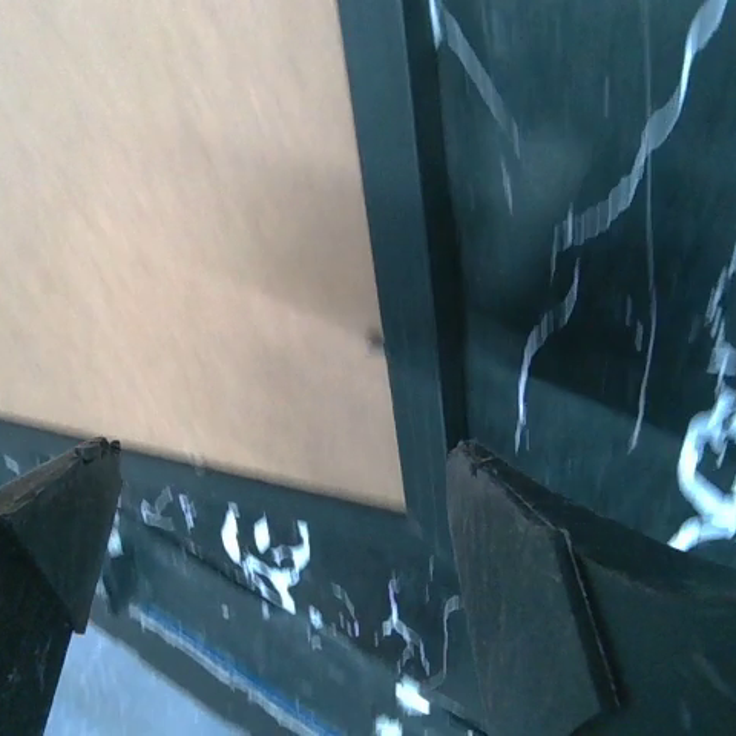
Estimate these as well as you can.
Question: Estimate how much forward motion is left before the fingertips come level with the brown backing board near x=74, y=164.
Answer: 103 mm

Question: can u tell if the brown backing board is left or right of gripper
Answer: left

